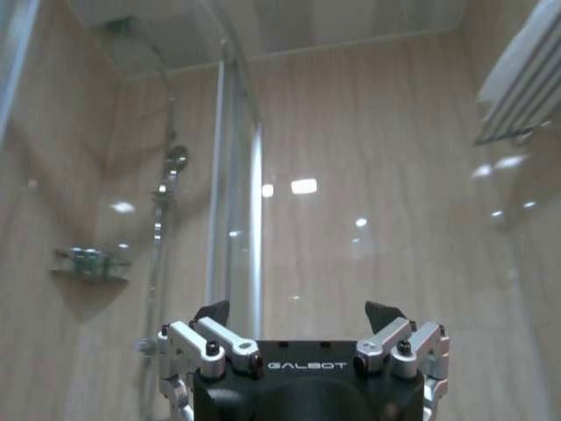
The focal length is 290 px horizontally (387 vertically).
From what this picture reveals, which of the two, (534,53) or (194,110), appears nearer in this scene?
(534,53)

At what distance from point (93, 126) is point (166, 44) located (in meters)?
0.520

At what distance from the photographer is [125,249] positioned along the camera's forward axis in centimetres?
145.3

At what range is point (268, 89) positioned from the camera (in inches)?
63.45

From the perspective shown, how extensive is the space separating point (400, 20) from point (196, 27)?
3.584 feet

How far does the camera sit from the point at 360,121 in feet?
4.857

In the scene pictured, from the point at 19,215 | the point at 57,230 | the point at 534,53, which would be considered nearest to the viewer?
the point at 534,53

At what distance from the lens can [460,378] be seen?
1128mm

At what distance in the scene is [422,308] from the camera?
1.212 metres

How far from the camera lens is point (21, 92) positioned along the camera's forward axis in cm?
111.7

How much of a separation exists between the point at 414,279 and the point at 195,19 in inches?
56.60

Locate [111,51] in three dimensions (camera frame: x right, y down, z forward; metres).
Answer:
(-0.966, -0.701, 1.603)

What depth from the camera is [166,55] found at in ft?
5.360

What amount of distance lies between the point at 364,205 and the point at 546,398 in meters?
0.866

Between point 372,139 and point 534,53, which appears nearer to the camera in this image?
point 534,53

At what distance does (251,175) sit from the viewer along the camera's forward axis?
139.9 centimetres

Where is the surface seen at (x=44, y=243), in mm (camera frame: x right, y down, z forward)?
(-1016, 86, 1209)

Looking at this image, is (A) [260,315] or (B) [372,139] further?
(B) [372,139]

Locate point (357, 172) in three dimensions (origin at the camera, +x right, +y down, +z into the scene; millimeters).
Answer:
(371, -163, 1407)

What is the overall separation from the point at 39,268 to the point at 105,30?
965 millimetres

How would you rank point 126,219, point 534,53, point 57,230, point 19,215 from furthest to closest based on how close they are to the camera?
point 126,219 > point 57,230 > point 19,215 > point 534,53

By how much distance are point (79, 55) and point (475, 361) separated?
2.127 m

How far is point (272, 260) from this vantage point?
1.344m
